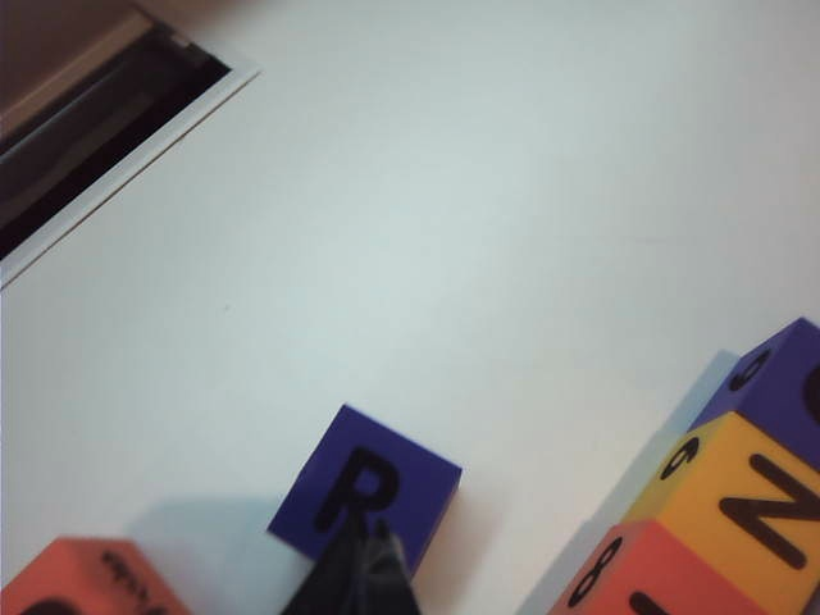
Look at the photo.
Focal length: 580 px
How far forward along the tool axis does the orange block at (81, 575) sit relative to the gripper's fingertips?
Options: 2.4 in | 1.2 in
2.4 in
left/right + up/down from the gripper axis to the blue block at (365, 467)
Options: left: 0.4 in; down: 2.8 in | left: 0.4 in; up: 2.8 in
left: 0.4 in; down: 2.8 in
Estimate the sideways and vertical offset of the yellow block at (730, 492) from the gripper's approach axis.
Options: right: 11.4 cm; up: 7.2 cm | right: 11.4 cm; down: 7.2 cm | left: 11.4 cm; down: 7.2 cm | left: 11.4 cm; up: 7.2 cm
right: 11.4 cm; down: 7.2 cm
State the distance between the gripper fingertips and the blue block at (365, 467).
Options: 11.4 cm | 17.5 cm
11.4 cm
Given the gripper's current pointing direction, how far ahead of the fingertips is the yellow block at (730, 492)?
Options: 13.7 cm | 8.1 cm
8.1 cm
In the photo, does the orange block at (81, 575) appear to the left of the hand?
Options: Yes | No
Yes
